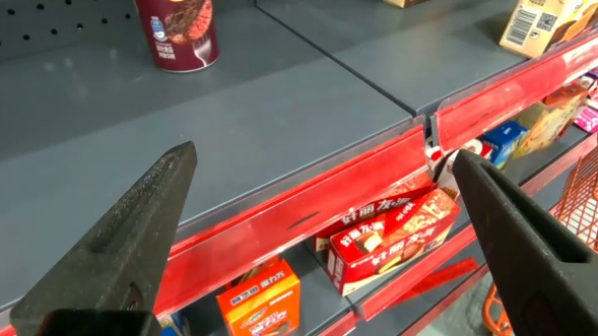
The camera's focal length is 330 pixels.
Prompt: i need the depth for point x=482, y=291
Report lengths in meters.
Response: 1.124 meters or so.

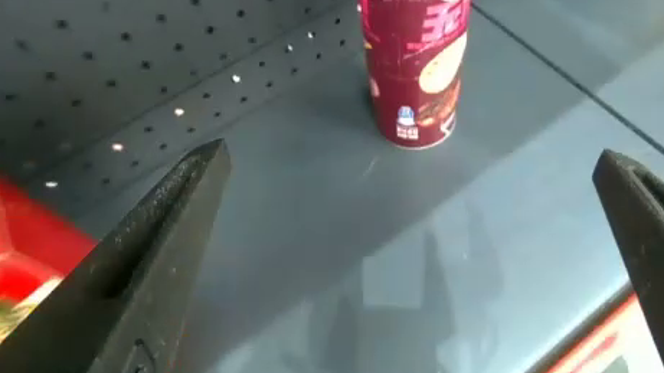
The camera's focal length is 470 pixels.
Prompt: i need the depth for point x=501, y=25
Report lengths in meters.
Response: 0.403 meters or so.

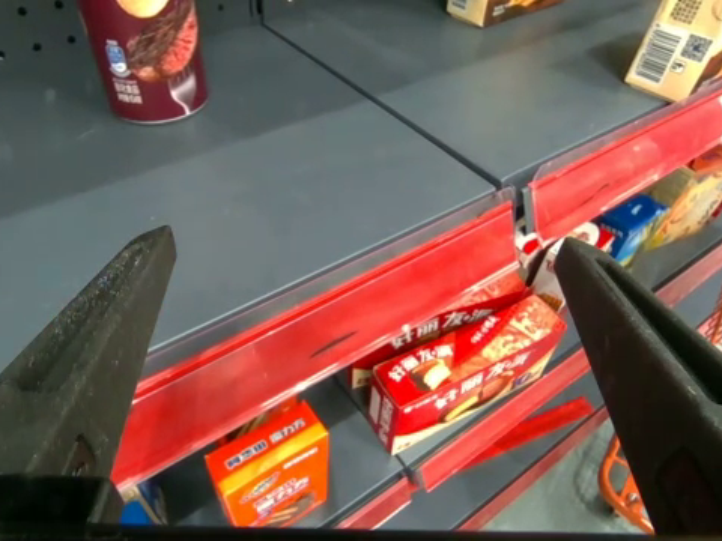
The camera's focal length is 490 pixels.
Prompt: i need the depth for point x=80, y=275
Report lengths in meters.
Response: 0.213 meters or so.

